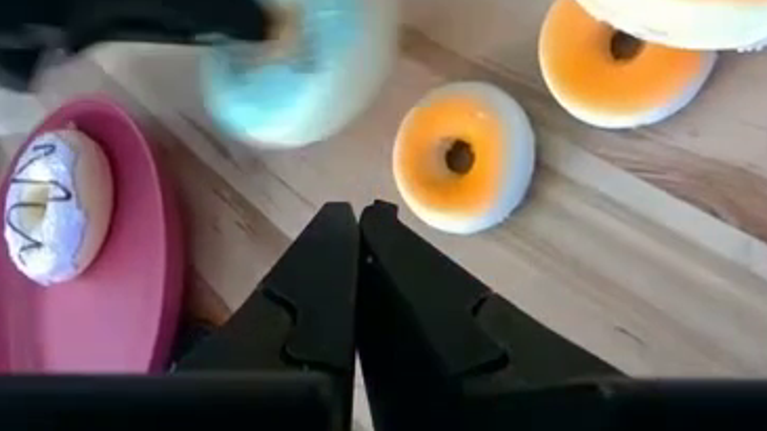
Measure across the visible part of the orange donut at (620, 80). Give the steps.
Physical size ~ 4.4 cm
Opposite edges: (540, 44), (686, 102)
Size in the image = sqrt((686 - 540)**2 + (102 - 44)**2) = 157 px
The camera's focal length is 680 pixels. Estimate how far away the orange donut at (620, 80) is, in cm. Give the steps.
Distance = focal length * physical size / size in the image = 680 * 4.4 / 157 = 19.1 cm
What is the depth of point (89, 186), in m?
0.36
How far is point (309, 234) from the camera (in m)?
0.09
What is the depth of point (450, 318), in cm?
6.8
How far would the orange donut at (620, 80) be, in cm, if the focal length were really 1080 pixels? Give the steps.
Distance = focal length * physical size / size in the image = 1080 * 4.4 / 157 = 30.3 cm
